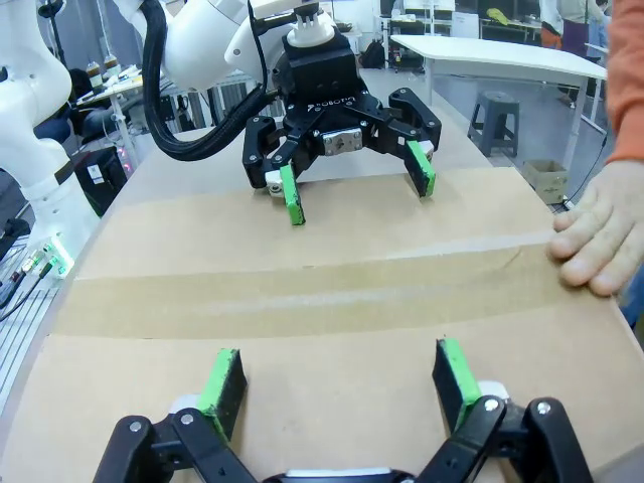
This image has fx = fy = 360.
Depth comparison between the spot at [447, 134] and the spot at [457, 331]: which is farther?
spot at [447, 134]
Please compute the straight-line distance between the spot at [298, 79] and the spot at [351, 357]. [metres] A rough figure will do. Just the number.
0.20
Tell me the distance from the camera to the spot at [479, 304]. [metres] A rough figure will do. Just the number.
0.18
